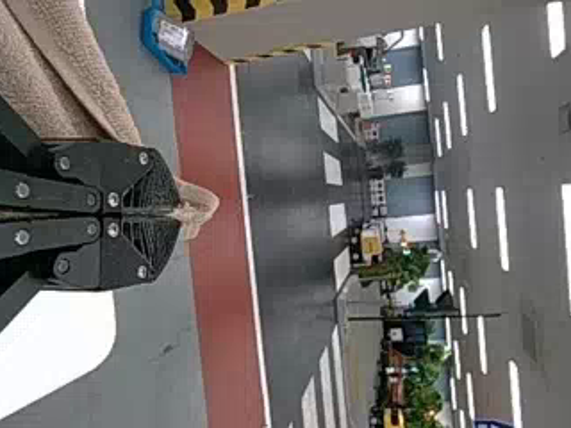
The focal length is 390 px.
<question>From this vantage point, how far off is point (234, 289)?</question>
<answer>Point (234, 289) sits about 9.0 ft away.</answer>
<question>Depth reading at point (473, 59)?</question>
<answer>22.1 ft or so.</answer>
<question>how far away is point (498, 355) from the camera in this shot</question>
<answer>The camera is 21.1 ft from point (498, 355).</answer>
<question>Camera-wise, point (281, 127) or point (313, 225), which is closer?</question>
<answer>Should be point (281, 127).</answer>
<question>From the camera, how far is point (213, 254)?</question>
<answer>The camera is 8.2 ft from point (213, 254).</answer>
